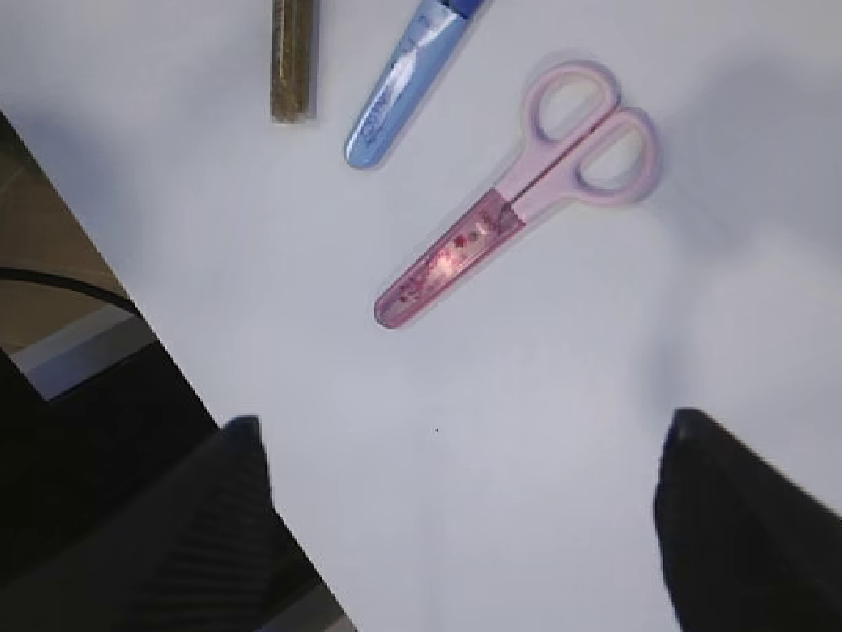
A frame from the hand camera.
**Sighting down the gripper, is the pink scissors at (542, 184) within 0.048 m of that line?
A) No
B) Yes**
B

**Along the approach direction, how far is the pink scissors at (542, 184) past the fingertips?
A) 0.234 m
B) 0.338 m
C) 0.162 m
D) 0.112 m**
C

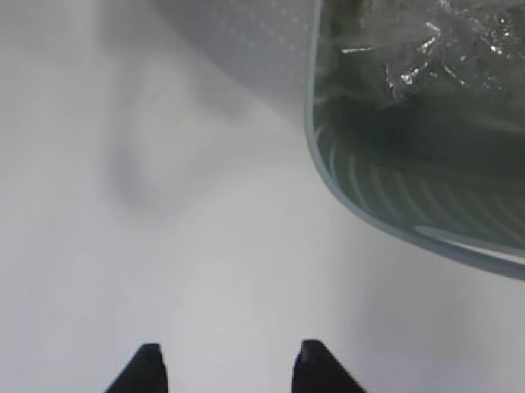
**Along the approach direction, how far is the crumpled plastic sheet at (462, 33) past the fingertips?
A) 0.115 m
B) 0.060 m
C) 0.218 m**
A

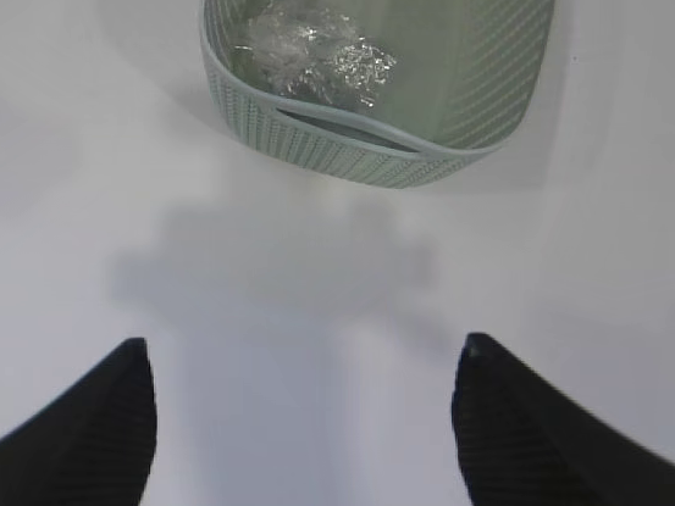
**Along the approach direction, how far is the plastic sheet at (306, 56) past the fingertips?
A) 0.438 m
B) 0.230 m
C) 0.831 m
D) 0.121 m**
B

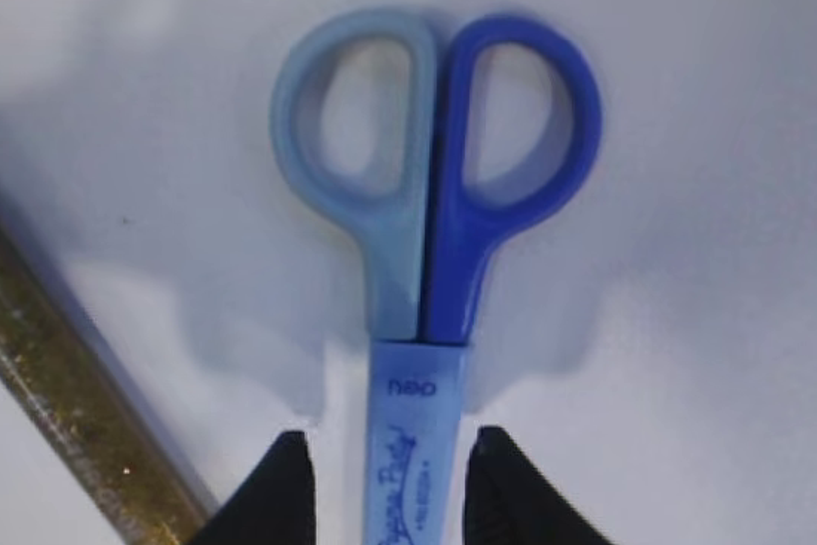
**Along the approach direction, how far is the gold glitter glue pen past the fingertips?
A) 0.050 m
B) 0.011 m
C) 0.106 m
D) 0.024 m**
B

